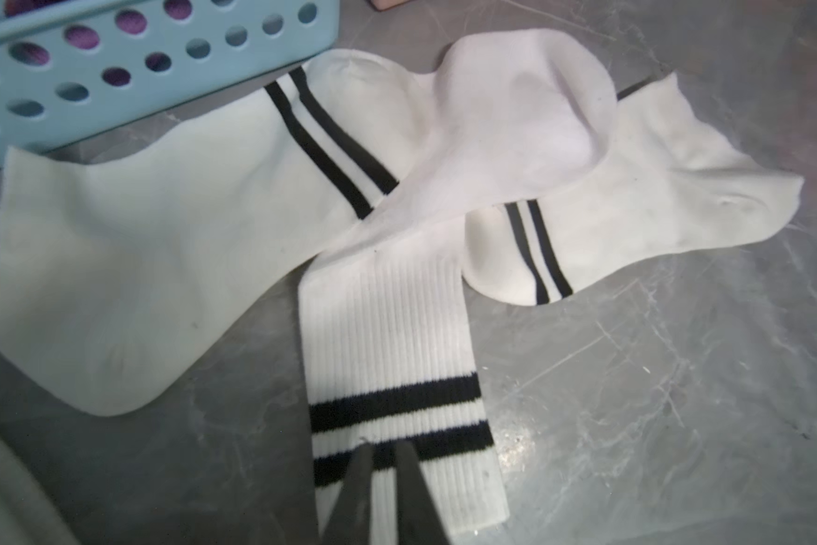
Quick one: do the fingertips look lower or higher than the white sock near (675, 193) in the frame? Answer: The fingertips are lower in the frame.
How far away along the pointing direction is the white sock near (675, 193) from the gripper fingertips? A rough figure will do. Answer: It's 10 cm.
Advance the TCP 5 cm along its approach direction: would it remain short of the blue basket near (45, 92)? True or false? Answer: True
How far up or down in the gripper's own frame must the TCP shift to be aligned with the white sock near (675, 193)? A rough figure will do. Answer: Move 5 cm up.
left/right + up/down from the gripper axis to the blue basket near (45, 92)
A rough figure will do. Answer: You'd move 12 cm left and 9 cm up.
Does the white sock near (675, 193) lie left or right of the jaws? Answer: Right!
